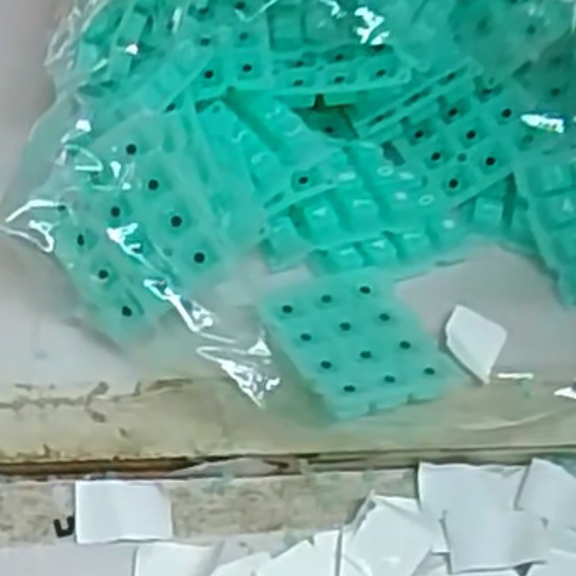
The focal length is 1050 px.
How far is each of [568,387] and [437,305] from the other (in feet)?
0.169

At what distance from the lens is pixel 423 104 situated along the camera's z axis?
413mm

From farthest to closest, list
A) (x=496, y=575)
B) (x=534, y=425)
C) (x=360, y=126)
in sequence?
(x=360, y=126) > (x=534, y=425) > (x=496, y=575)

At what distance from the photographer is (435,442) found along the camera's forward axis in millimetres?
344

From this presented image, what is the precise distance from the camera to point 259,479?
336 millimetres

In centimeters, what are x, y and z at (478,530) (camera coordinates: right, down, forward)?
(5.9, 7.6, 32.9)

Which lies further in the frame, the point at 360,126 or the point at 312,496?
the point at 360,126

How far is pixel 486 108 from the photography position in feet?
1.368

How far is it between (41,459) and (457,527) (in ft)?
0.431

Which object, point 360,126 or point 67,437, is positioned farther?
point 360,126

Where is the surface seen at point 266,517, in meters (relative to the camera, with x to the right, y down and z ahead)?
(-0.007, 0.072, 0.327)

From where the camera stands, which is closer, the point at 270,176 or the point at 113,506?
the point at 113,506

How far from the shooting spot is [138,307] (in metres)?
0.334

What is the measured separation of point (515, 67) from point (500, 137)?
2.6cm

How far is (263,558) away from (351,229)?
0.126 metres

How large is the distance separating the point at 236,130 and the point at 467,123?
93 mm

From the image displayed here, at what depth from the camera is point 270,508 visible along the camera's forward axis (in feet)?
1.079

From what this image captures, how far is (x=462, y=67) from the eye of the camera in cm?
40.8

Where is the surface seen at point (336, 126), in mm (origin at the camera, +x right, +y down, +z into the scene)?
(18, -62, 424)

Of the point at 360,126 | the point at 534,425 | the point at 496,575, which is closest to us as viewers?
the point at 496,575

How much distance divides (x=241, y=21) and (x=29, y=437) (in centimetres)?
16.6

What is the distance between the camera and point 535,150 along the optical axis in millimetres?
407

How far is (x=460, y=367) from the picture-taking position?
1.173 ft
